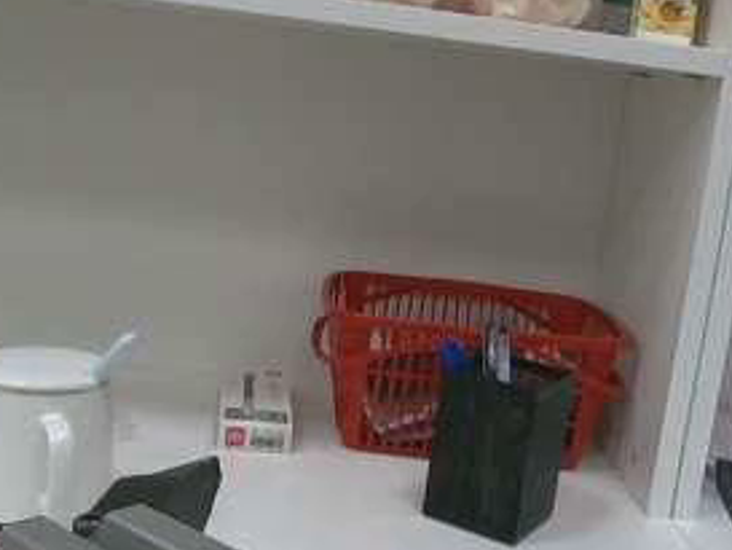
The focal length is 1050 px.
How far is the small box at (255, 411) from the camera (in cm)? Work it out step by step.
Actual span ≈ 5.7 cm
Edge pixels: (218, 411), (290, 411)
Span in the image = 290 − 218 = 72 px
Depth = focal length × actual span ÷ span in the image = 1050 × 5.7 ÷ 72 = 83.1 cm
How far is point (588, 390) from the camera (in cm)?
82.2
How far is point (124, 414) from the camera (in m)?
0.848
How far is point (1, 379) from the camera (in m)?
0.606
